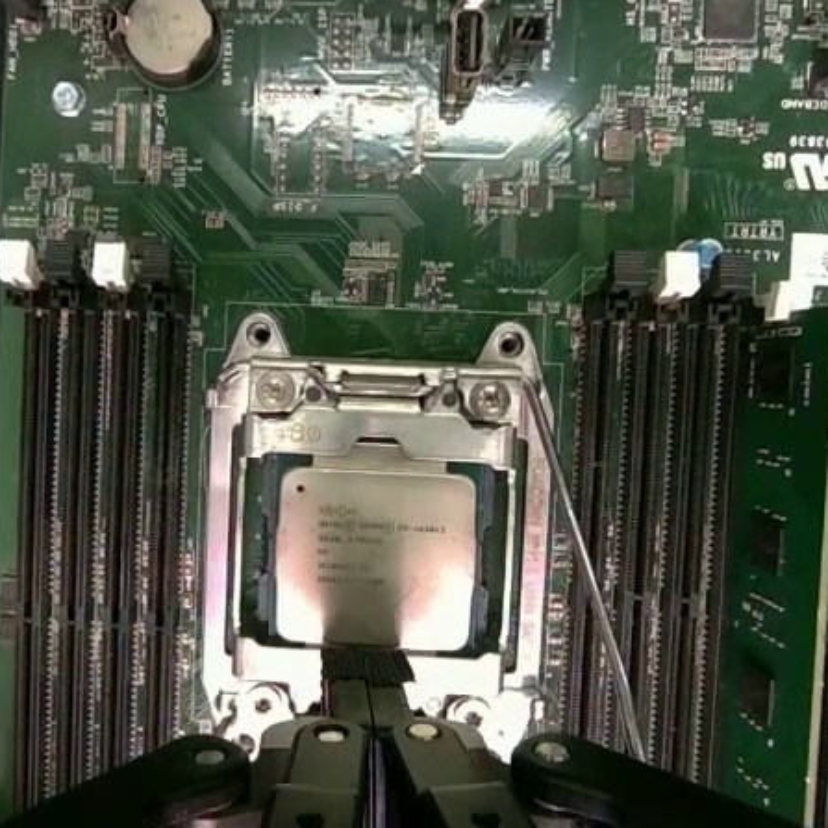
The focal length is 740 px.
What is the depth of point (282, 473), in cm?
15.9
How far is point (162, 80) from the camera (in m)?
0.16
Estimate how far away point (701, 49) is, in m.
0.16
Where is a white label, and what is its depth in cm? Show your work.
Location: (821, 254)
Endpoints: (821, 234), (821, 286)
Apparent span = 286 - 234 = 52 px
True span ~ 1.1 cm
Depth = focal length * true span / apparent span = 740 * 1.1 / 52 = 15.7 cm
